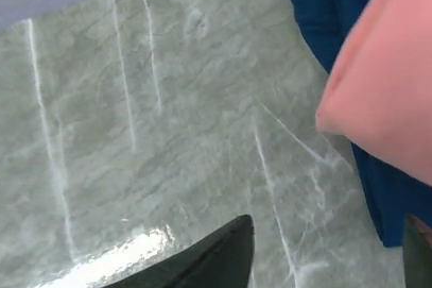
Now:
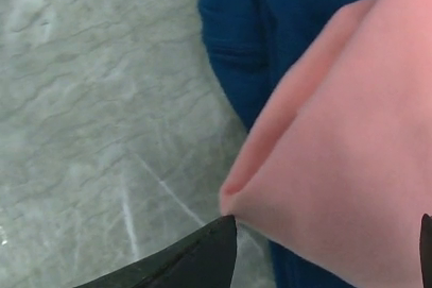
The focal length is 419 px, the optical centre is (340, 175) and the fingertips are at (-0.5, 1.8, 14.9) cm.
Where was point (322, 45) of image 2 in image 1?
[372, 3]
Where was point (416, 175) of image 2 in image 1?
out of view
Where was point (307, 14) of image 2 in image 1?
out of view
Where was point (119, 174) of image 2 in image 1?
[251, 116]
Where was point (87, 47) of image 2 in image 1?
[227, 36]
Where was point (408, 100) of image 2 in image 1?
out of view
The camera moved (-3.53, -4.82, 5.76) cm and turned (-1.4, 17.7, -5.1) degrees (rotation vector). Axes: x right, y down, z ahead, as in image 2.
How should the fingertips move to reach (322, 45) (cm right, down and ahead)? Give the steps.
In image 1: (372, 3)
Lens distortion: small
Without the rotation = (372, 3) rotated by (1.4, -17.7, 5.1) degrees = (257, -15)
Parallax in x = 257 - 322 = -65 px
Pixels from centre = 257 - 340 = -83 px
Depth = (focal length * move right - pixels from centre * move ahead) / parallax = (419 * (-3.53) - (-83) * 5.76) / (-65) = (-1479.07 - (-478.08)) / (-65) = -1000.99 / (-65) = 15.4 cm
Right of the camera = (x - centre x) * depth / focal length = (322 - 340) * 15.4 / 419 = -0.7 cm
Down from the camera = (y - centre y) * depth / focal length = (45 - 175) * 15.4 / 419 = -4.8 cm
From the fingertips = (right, down, depth) - fingertips = (-0.7, -4.8, 15.4) - (-0.5, 1.8, 14.9) = (-0.2, -6.6, 0.5) cm
Between the fingers? no
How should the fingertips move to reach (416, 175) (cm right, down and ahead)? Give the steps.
In image 1: out of view, so can't triangulate
Depth by eye ~ 16.3 cm
Right of the camera = (x - centre x) * depth / focal length = (416 - 340) * 16.3 / 419 = 3.0 cm
Down from the camera = (y - centre y) * depth / focal length = (175 - 175) * 16.3 / 419 = 0.0 cm
From the fingertips = (right, down, depth) - fingertips = (3.0, 0.0, 16.3) - (-0.5, 1.8, 14.9) = (3.5, -1.8, 1.4) cm
Between the fingers? no
